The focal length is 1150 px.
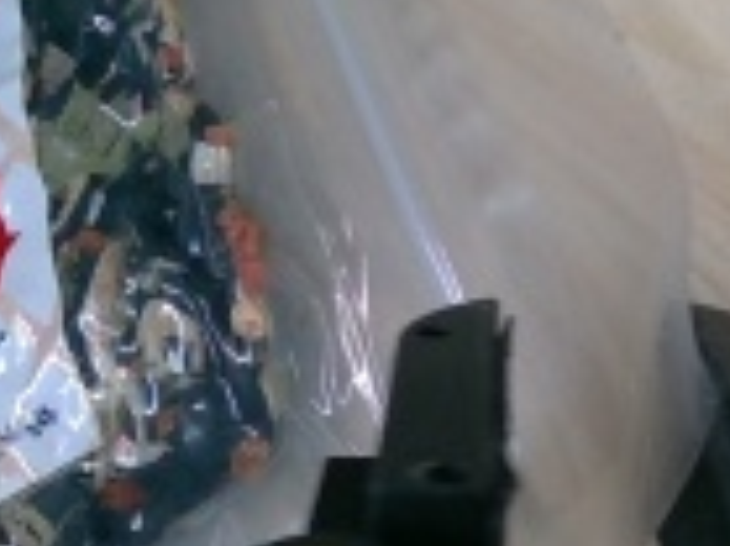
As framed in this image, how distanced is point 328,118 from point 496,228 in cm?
3.2

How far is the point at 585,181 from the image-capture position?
0.133m

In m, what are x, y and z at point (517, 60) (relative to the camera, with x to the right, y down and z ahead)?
(0.020, -0.027, 0.145)

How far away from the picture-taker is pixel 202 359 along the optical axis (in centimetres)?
14.3

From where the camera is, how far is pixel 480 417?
8.1cm

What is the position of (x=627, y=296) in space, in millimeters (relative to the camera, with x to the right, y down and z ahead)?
(28, 3, 121)

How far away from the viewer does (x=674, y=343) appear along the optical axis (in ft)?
0.337

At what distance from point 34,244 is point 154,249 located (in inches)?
0.84

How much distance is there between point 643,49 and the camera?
13.4cm

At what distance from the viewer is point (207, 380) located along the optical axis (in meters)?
0.142

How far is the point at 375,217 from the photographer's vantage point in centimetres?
14.4

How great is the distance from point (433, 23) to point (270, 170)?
3.0cm

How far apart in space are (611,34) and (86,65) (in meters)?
0.079

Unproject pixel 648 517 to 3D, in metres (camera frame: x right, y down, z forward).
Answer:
(0.025, 0.022, 0.099)

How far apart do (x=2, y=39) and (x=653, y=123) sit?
0.107 metres

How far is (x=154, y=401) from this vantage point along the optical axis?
5.72 inches

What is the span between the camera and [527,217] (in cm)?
13.4

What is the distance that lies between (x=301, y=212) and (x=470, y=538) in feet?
0.261
